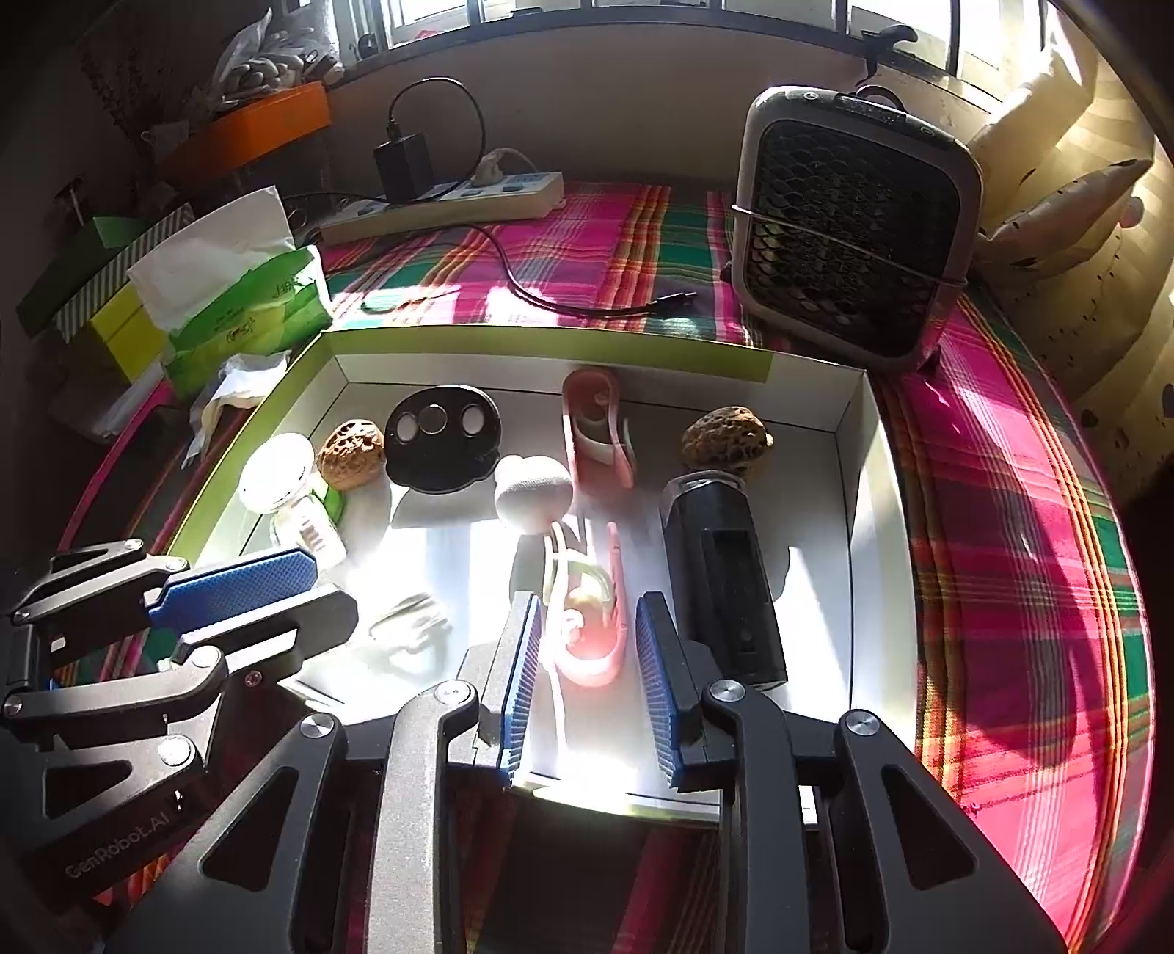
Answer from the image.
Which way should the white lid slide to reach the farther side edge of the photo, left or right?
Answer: right
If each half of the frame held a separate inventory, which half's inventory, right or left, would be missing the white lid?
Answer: right
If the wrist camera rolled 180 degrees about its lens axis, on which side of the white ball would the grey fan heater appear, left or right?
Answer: left
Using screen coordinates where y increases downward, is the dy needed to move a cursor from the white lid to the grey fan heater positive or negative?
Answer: negative
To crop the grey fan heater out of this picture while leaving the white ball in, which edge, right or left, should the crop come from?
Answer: right
